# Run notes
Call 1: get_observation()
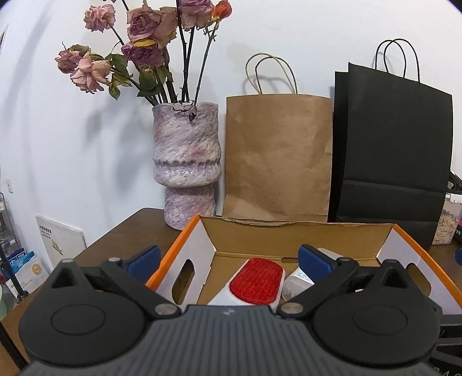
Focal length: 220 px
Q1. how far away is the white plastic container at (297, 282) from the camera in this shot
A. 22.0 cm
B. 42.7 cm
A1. A

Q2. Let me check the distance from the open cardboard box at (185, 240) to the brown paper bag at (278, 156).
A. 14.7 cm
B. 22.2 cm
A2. B

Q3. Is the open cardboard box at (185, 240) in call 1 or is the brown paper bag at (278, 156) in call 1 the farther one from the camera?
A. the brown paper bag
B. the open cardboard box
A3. A

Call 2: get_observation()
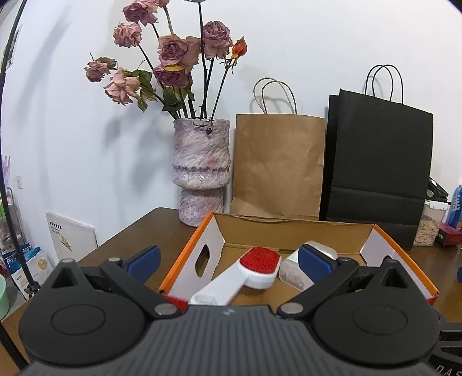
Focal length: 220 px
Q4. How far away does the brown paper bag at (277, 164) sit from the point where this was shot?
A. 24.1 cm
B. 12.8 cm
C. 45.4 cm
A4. C

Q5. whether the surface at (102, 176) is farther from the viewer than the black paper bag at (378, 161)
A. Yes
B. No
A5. A

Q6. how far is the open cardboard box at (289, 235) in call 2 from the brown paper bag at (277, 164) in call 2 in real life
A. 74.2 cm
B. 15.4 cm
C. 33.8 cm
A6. B

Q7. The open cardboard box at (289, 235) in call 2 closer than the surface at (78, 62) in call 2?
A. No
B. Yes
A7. B

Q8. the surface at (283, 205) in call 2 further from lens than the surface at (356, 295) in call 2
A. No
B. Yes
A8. B

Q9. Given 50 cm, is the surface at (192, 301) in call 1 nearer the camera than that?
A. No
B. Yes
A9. B

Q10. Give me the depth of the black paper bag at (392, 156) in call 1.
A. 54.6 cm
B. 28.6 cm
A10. B

